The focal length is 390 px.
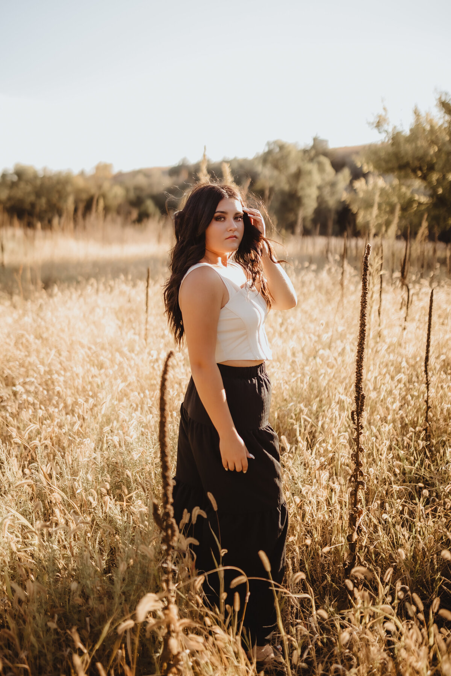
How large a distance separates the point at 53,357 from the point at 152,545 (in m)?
2.33

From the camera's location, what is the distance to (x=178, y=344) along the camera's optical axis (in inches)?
75.4

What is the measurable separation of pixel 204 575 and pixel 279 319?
11.6ft

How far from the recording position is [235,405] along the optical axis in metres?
1.55

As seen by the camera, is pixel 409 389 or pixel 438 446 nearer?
pixel 438 446

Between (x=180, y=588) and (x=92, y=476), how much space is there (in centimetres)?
79

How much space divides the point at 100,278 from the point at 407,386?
6281 millimetres

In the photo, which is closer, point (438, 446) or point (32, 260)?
point (438, 446)

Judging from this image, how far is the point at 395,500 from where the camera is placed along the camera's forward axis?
1953 millimetres

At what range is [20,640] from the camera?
4.42 ft

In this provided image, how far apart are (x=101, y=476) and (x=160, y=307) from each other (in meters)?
3.33

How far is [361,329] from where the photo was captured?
138cm

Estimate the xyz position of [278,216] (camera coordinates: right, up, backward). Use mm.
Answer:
(2945, 6713, -21391)

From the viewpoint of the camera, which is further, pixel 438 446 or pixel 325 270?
pixel 325 270

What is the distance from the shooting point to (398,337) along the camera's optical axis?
369 centimetres

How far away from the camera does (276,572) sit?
5.22ft

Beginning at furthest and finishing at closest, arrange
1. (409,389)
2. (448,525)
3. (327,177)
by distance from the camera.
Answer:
(327,177)
(409,389)
(448,525)

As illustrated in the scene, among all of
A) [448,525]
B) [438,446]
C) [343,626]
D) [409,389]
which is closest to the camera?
[343,626]

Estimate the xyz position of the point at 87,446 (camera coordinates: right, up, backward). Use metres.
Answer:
(-0.79, -0.62, -2.20)

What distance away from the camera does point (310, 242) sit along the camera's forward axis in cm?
1446

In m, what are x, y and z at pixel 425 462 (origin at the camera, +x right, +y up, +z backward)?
(1.13, -0.70, -2.18)

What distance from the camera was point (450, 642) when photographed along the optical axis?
1.15 m

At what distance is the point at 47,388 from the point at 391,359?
2.81m
